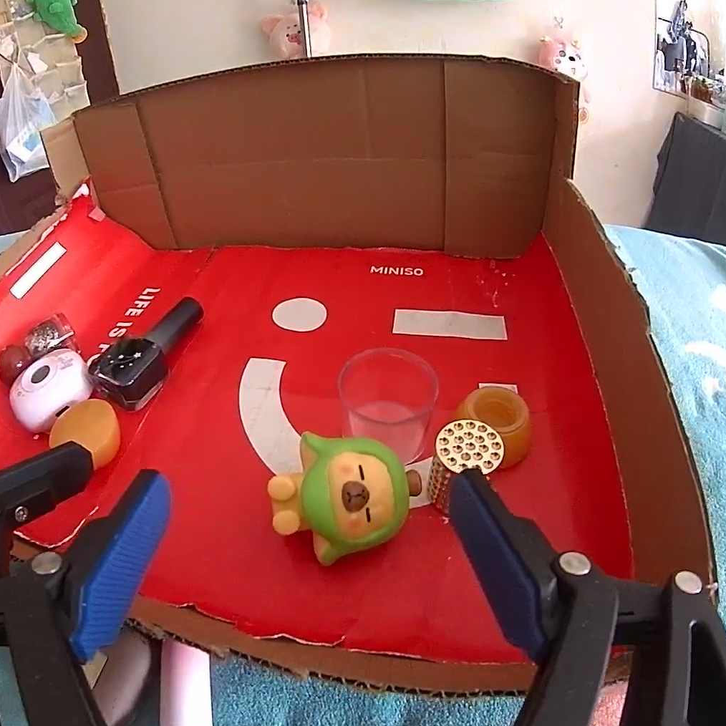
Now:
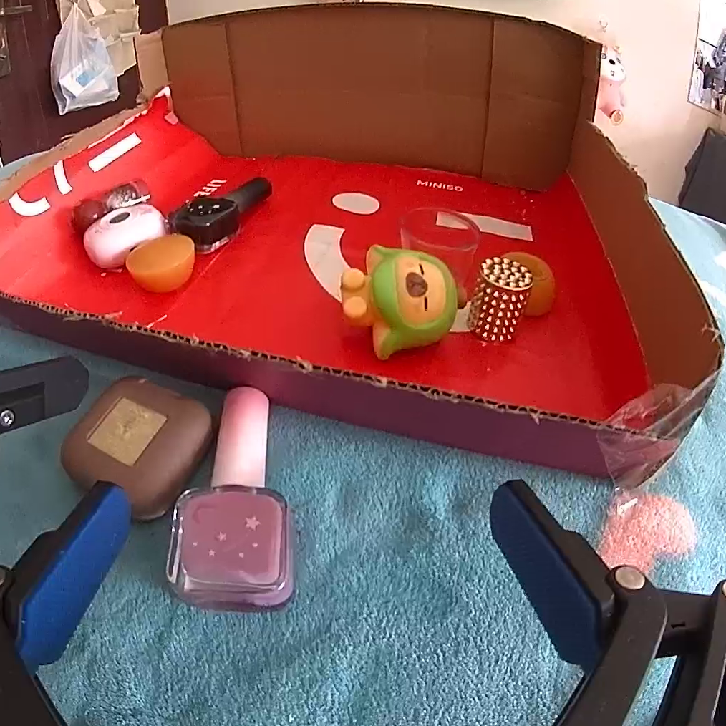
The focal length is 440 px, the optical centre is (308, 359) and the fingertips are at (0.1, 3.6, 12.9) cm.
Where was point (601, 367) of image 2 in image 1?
[580, 520]
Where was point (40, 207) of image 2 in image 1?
out of view
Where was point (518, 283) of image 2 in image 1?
[482, 457]
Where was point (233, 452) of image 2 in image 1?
[174, 695]
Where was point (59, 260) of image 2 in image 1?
out of view
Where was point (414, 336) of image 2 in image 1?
[358, 546]
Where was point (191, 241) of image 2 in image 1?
[112, 409]
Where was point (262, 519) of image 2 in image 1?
out of view
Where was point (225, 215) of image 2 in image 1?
[149, 366]
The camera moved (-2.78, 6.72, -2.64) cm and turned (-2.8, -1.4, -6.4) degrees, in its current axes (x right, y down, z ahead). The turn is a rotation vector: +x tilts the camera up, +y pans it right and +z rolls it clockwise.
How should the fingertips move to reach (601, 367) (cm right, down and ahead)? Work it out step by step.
Same point in image 1: (580, 520)
Lens distortion: too large to triangulate
Depth by eye ~ 15.7 cm
Right of the camera ~ 12.5 cm
Down from the camera ~ 0.4 cm
Offset = (right, down, depth) - fingertips = (12.5, 0.4, 15.7) - (0.1, 3.6, 12.9) = (12.4, -3.2, 2.8) cm
Is that point where the fingertips would close? no
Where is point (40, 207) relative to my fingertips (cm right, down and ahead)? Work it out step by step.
Same point in image 1: out of view, so can't triangulate
Depth by eye ~ 25.3 cm
Right of the camera ~ -18.8 cm
Down from the camera ~ -10.6 cm
Offset = (right, down, depth) - fingertips = (-18.8, -10.6, 25.3) - (0.1, 3.6, 12.9) = (-18.9, -14.2, 12.4) cm
Is that point where the fingertips would close? no
